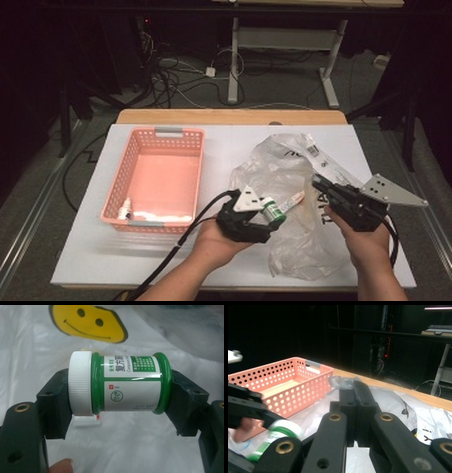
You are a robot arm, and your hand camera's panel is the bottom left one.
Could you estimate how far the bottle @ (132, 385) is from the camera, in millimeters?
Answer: Approximately 76 mm
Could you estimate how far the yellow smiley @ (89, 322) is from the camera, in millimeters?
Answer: Approximately 225 mm
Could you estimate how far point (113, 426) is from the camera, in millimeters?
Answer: Approximately 197 mm
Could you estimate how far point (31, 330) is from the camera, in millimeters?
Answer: Approximately 279 mm
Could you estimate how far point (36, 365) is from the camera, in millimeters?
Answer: Approximately 242 mm
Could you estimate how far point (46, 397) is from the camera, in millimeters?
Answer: Approximately 60 mm
